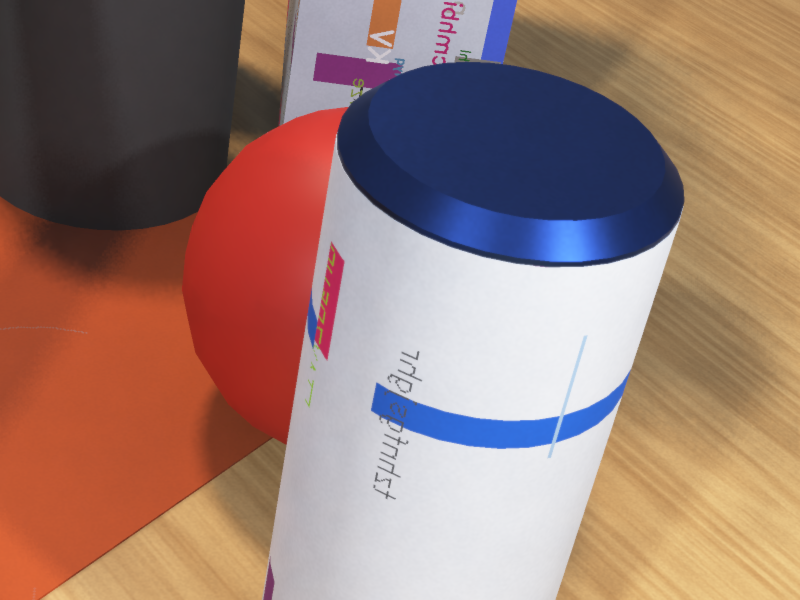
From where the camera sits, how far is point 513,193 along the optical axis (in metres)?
0.211

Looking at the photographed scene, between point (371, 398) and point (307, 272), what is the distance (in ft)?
0.285

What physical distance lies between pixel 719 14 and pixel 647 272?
41.6cm

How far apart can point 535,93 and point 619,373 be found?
0.150 ft

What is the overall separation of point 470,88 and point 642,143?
0.091 feet

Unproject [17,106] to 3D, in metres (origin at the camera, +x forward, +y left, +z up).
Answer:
(0.401, 0.102, 0.051)

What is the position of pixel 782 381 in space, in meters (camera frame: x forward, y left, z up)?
(0.414, -0.105, -0.022)

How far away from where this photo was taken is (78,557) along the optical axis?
321mm

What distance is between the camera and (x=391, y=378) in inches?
8.76

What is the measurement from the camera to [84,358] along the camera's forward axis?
0.373 metres

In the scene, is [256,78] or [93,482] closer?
[93,482]

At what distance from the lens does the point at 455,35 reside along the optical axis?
40.6 centimetres

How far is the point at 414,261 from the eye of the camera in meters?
0.210

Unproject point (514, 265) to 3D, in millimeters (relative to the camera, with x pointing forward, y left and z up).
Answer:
(206, -16, 5)

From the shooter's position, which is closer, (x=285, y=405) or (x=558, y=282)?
(x=558, y=282)

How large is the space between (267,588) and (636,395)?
6.02 inches

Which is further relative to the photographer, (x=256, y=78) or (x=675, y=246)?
(x=256, y=78)

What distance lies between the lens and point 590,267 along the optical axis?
20.8 cm

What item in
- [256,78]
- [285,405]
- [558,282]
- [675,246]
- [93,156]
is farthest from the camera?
[256,78]

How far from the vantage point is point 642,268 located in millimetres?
216

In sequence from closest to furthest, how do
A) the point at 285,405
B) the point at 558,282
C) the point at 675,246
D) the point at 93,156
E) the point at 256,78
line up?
the point at 558,282, the point at 285,405, the point at 93,156, the point at 675,246, the point at 256,78

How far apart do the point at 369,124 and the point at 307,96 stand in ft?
0.655

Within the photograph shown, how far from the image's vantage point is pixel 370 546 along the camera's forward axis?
242mm
